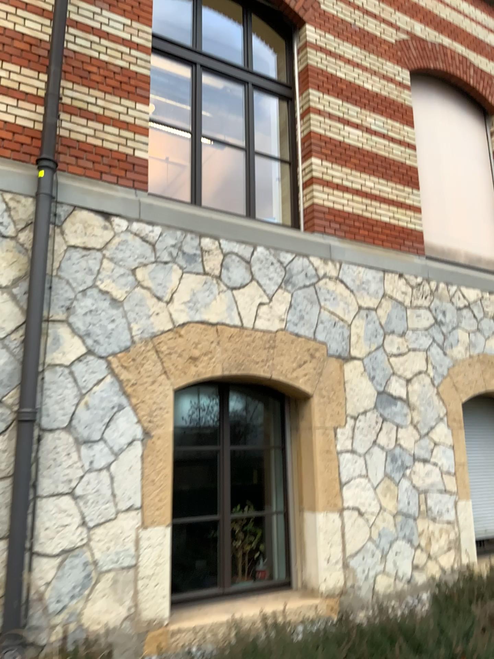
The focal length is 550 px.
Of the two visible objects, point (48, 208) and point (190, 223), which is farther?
point (190, 223)

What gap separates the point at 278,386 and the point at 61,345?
1.86 m

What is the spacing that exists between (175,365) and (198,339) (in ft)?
0.95

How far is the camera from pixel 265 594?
453cm

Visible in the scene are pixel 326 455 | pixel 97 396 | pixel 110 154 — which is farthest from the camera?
pixel 326 455

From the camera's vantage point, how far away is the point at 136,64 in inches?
185

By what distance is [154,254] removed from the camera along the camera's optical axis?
431 centimetres

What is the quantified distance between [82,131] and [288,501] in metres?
3.53

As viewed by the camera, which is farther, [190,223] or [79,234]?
[190,223]

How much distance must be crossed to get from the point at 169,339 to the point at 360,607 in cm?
221

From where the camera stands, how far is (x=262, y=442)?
4945 mm

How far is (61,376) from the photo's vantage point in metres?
3.73

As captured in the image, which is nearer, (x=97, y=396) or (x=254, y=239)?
(x=97, y=396)

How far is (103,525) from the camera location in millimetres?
3672

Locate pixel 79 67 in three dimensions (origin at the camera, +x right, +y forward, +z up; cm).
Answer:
(-133, 440, 204)

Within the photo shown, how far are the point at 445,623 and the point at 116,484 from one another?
2.18m

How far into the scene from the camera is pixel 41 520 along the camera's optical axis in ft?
11.4

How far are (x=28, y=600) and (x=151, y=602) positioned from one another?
2.65 ft

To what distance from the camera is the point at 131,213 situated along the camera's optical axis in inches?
169

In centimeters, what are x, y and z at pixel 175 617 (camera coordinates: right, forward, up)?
(-52, 404, -217)

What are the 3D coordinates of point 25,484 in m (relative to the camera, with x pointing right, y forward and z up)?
(-1.38, 3.46, -1.02)

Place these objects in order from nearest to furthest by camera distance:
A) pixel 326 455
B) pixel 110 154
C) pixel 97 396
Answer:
1. pixel 97 396
2. pixel 110 154
3. pixel 326 455

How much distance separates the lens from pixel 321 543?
4.59m
